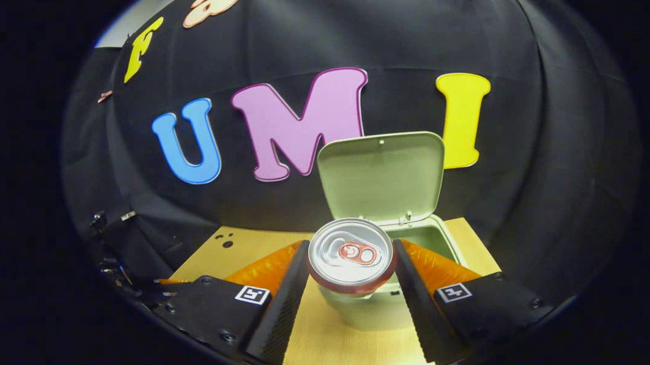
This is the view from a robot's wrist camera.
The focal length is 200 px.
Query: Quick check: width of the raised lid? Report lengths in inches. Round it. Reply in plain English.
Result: My estimate is 8 in.
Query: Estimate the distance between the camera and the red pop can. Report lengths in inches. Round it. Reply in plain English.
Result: Approximately 5 in.
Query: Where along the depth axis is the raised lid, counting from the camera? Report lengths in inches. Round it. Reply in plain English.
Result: About 12 in from the camera.
